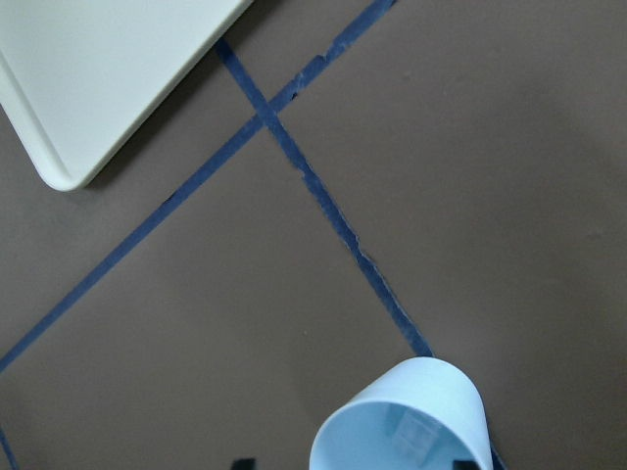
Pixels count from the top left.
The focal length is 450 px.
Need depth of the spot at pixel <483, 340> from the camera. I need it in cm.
24.4
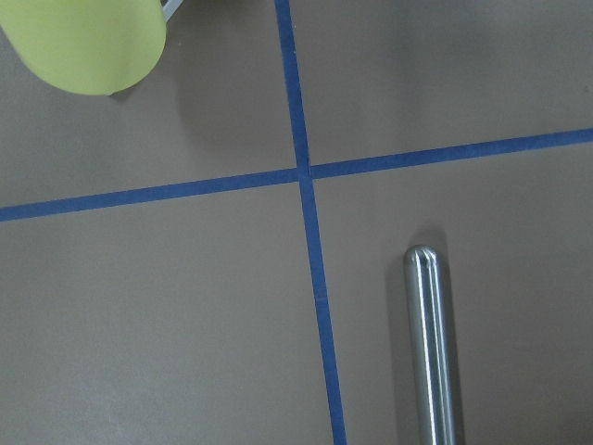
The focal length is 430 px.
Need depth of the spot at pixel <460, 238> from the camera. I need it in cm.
31.3
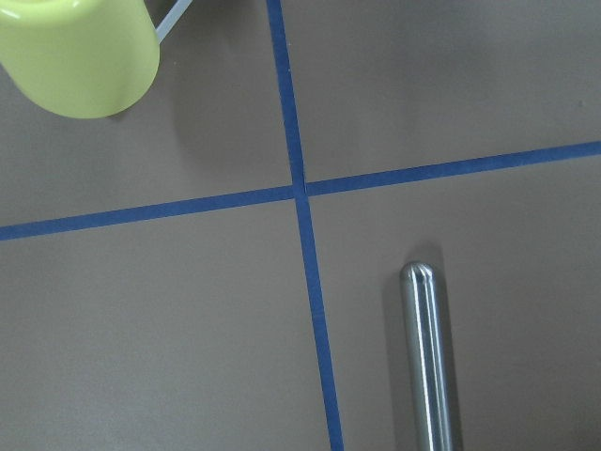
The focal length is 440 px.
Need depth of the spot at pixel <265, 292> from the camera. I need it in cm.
31.9
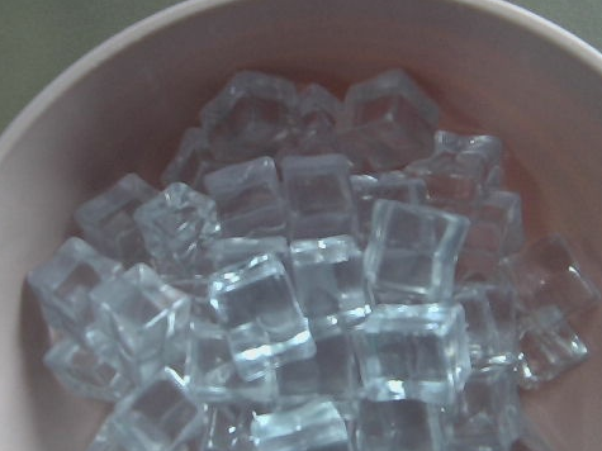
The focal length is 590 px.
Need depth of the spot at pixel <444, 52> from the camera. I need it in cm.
15.6
